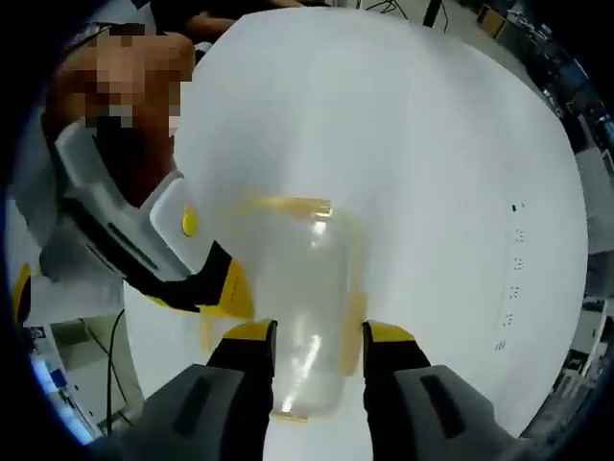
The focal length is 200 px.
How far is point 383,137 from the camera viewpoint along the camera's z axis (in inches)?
8.40

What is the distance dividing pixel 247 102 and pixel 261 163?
0.11 m

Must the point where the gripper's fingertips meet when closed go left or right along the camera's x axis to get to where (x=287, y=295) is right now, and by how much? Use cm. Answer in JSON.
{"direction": "left", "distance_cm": 4.0}

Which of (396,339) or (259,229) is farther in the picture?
(259,229)

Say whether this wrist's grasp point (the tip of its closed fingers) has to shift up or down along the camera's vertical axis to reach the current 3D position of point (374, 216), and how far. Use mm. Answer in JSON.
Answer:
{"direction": "up", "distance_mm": 73}

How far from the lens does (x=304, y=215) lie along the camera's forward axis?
8.15 inches

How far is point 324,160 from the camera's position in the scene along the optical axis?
0.696ft

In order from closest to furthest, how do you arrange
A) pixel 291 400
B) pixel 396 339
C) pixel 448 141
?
pixel 396 339 → pixel 291 400 → pixel 448 141

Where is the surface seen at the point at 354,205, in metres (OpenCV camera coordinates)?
(0.040, -0.029, 0.206)

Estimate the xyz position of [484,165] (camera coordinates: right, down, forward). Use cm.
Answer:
(24.3, -9.8, 20.5)

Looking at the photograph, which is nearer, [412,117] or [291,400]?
[291,400]

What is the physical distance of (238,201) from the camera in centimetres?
21.2

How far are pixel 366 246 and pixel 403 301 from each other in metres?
0.07

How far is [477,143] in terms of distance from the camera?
0.21 metres

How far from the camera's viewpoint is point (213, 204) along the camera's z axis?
214 millimetres

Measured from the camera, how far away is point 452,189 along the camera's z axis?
0.666 ft

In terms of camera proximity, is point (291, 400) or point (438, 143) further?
point (438, 143)

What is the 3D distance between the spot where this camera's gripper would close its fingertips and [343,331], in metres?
0.08

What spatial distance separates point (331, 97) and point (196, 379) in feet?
0.96

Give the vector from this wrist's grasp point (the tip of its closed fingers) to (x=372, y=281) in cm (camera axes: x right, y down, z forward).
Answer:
(4.7, -0.6, 6.9)

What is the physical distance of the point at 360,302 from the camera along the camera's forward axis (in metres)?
0.20

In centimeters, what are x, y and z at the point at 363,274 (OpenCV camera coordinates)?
(4.8, 4.1, 19.8)

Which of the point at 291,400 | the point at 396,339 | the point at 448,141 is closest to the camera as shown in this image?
the point at 396,339

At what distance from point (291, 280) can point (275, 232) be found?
52mm

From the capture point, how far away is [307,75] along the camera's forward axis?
9.05 inches

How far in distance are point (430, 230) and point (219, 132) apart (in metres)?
0.29

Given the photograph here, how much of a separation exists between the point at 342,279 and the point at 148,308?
0.28 metres
